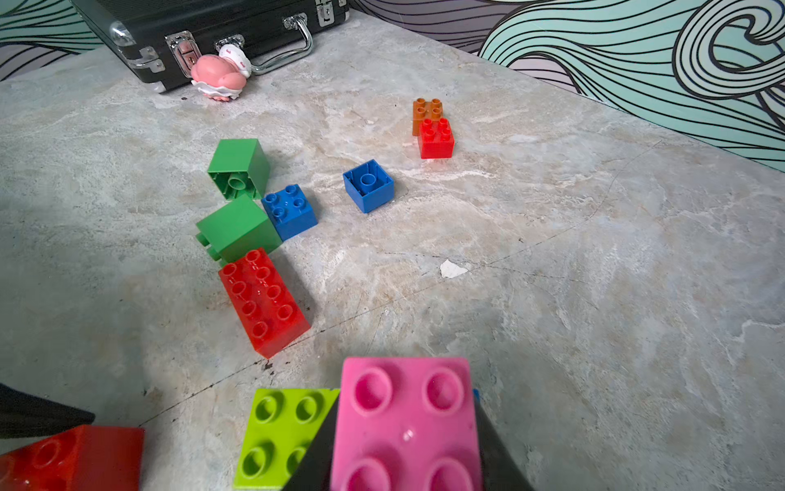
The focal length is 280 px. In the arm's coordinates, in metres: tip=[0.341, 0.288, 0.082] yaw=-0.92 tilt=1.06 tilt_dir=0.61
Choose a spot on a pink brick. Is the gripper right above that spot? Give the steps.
Pink brick: pixel (406, 421)
Spot straight below the gripper: (401, 400)
Offset right in the image ≈ -0.001 m
Offset up in the image ≈ -0.008 m
Image right, in the arm's axes = (cos(yaw), sin(yaw)) = (cos(-0.92), sin(-0.92)) = (0.606, -0.796)
Image up, in the arm's axes = (-sin(yaw), cos(yaw)) = (0.796, 0.606)
Move = offset right · image right + offset up · image up = -0.001 · (0.606, -0.796) + (-0.008) · (0.796, 0.606) = (-0.007, -0.004) m
New position = tip + move = (0.341, 0.288) + (-0.007, -0.004) = (0.334, 0.284) m
Length of the move = √((-0.007)² + (-0.004)²) = 0.008 m
Lined up (within 0.02 m)? 0.008 < 0.02, so yes
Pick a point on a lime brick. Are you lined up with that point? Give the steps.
Lime brick: pixel (278, 434)
Spot straight below the gripper: (401, 400)
Offset right in the image ≈ -0.047 m
Offset up in the image ≈ -0.009 m
Image right, in the arm's axes = (cos(yaw), sin(yaw)) = (cos(-0.92), sin(-0.92)) = (0.606, -0.796)
Image up, in the arm's axes = (-sin(yaw), cos(yaw)) = (0.796, 0.606)
Move = offset right · image right + offset up · image up = -0.047 · (0.606, -0.796) + (-0.009) · (0.796, 0.606) = (-0.036, 0.032) m
New position = tip + move = (0.341, 0.288) + (-0.036, 0.032) = (0.305, 0.320) m
Length of the move = √((-0.036)² + 0.032²) = 0.048 m
Lined up (within 0.02 m)? 0.048 ≥ 0.02, so no
